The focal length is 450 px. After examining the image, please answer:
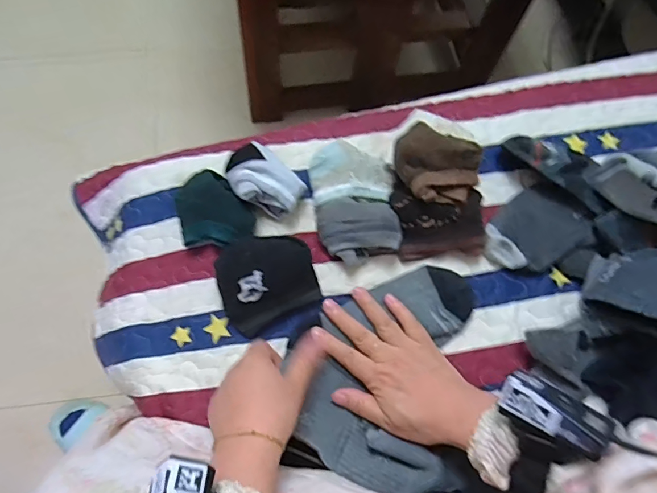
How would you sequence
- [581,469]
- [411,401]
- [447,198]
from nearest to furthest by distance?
1. [581,469]
2. [411,401]
3. [447,198]

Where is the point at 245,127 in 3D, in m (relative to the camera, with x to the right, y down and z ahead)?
(-0.197, -0.279, 1.039)

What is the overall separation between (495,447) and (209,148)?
408 millimetres

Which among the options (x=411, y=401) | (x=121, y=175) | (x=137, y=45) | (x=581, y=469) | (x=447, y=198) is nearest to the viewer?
(x=581, y=469)

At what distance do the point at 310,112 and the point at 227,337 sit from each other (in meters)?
0.773

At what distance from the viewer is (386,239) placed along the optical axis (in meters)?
0.451

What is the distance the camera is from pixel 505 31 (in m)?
0.990

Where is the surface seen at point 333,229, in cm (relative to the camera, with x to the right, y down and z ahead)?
(0.4, -1.7, 45.3)

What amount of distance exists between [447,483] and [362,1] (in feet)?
2.874

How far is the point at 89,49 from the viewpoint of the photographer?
1130 mm

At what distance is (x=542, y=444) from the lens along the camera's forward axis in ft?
1.071

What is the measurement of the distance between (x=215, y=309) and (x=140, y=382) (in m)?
0.102

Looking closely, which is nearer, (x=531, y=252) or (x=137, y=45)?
(x=531, y=252)

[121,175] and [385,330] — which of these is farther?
[121,175]

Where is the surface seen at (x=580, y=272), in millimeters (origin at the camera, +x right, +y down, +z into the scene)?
(253, 26, 468)

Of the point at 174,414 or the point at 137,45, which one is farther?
the point at 137,45

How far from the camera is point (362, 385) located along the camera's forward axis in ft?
1.419

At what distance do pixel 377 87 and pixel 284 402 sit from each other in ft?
2.765

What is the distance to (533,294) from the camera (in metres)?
0.474

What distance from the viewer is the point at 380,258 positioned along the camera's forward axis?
1.555 ft

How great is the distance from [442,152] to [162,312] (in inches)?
12.69

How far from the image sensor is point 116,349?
456mm

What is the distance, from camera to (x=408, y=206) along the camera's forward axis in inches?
17.70
